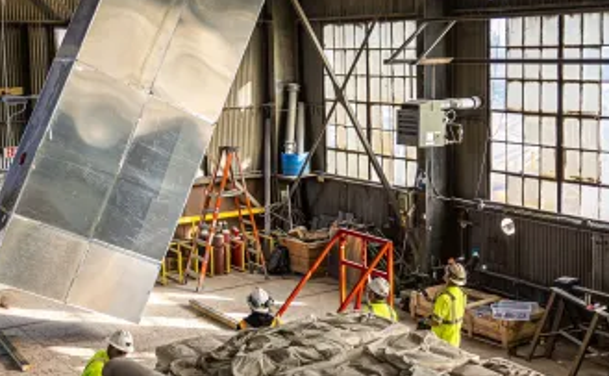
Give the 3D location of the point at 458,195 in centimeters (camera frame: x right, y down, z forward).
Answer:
(275, 13, 1738)

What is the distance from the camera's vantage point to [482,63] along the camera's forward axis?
53.8ft

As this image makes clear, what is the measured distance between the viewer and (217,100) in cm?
1146

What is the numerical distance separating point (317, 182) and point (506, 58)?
632 centimetres

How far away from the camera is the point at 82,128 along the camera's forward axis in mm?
10668

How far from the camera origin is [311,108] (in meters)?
21.3

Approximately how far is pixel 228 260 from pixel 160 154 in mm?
8455

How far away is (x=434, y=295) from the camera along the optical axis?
15.8m

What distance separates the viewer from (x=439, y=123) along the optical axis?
15900 millimetres

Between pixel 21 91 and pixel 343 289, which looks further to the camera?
pixel 21 91

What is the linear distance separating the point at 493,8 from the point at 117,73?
7.78m

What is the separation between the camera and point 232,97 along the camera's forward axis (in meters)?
20.7

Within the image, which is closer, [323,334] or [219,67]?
[323,334]

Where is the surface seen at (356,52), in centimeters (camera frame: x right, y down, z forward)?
(106, -277, 1988)

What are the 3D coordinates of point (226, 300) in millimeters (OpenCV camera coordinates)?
(-1367, 1989, 17334)

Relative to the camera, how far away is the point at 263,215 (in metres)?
21.0

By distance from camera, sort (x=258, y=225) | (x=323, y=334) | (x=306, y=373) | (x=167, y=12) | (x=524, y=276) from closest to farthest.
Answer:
(x=306, y=373) → (x=323, y=334) → (x=167, y=12) → (x=524, y=276) → (x=258, y=225)

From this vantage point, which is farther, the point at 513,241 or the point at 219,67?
the point at 513,241

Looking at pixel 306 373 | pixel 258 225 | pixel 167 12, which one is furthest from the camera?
pixel 258 225

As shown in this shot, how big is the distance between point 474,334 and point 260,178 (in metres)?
7.72

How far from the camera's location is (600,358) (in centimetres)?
1398

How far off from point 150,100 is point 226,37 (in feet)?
3.82

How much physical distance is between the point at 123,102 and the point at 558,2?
7.52 m
